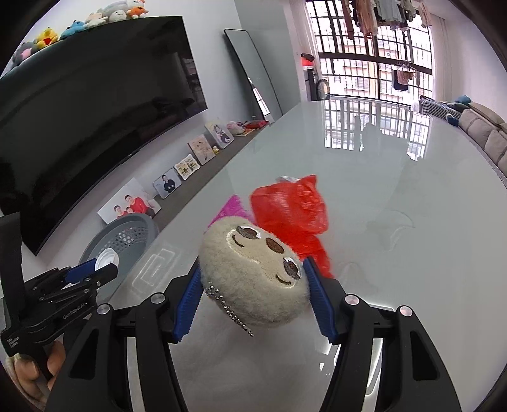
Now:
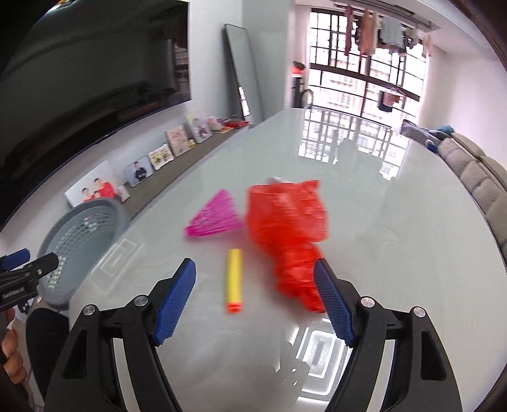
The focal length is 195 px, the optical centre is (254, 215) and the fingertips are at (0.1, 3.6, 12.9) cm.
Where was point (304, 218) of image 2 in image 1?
[303, 213]
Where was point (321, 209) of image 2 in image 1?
[319, 202]
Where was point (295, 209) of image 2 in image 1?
[287, 206]
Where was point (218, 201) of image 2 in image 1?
[230, 205]
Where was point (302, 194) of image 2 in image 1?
[300, 191]
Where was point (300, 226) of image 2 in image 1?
[295, 221]
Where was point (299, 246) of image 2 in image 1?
[300, 240]
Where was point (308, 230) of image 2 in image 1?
[305, 224]
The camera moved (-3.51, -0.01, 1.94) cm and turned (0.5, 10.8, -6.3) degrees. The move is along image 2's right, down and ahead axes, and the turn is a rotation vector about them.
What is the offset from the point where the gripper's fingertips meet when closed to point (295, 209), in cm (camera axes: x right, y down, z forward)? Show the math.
Match in image 1: (287, 206)
Lens distortion: small
Corrected for the turn = (287, 206) rotated by (-0.5, -10.8, 6.3) degrees = (251, 209)
Parallax in x = 251 - 295 = -44 px
Pixels from centre = 251 - 254 = -3 px
Depth = (focal length · move right - pixels from centre · move ahead) / parallax = (195 · (-3.51) - (-3) · 1.94) / (-44) = (-684.45 - (-5.82)) / (-44) = -678.63 / (-44) = 15.4 cm
Right of the camera = (x - centre x) · depth / focal length = (295 - 254) · 15.4 / 195 = 3.2 cm
Down from the camera = (y - centre y) · depth / focal length = (209 - 215) · 15.4 / 195 = -0.5 cm
Offset = (right, down, depth) - fingertips = (3.2, -0.5, 15.4) - (0.1, 3.6, 12.9) = (3.1, -4.1, 2.5) cm
Between the fingers? no
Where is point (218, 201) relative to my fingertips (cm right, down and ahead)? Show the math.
Match in image 1: (230, 205)
Lens distortion: small
Corrected for the turn = (230, 205) rotated by (-0.5, -10.8, 6.3) degrees = (193, 202)
Parallax in x = 193 - 218 = -25 px
Pixels from centre = 193 - 254 = -61 px
Depth = (focal length · move right - pixels from centre · move ahead) / parallax = (195 · (-3.51) - (-61) · 1.94) / (-25) = (-684.45 - (-118.34)) / (-25) = -566.11 / (-25) = 22.6 cm
Right of the camera = (x - centre x) · depth / focal length = (218 - 254) · 22.6 / 195 = -4.2 cm
Down from the camera = (y - centre y) · depth / focal length = (201 - 215) · 22.6 / 195 = -1.6 cm
Offset = (right, down, depth) - fingertips = (-4.2, -1.6, 22.6) - (0.1, 3.6, 12.9) = (-4.3, -5.2, 9.7) cm
Between the fingers? no
